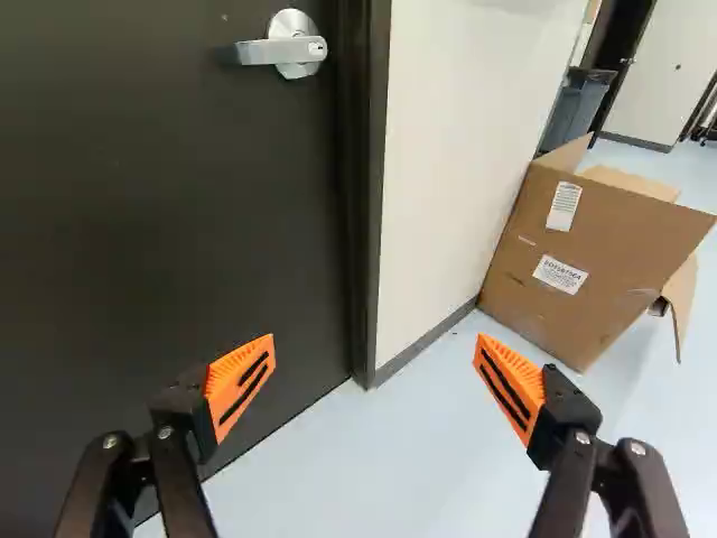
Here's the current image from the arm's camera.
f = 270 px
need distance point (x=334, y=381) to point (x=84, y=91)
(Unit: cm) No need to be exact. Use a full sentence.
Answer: Point (x=334, y=381) and point (x=84, y=91) are 88 cm apart.
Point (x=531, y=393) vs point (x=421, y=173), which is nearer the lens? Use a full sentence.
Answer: Comparing point (x=531, y=393) and point (x=421, y=173), the smaller distance from the camera belongs to point (x=531, y=393).
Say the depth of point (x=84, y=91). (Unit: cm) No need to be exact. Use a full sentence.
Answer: Measured from the camera, point (x=84, y=91) is 28 cm away.
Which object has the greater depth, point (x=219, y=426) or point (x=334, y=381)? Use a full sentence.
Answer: Between point (x=219, y=426) and point (x=334, y=381), the more distant from the lens is point (x=334, y=381).
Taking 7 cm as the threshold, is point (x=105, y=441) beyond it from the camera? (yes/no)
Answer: Yes
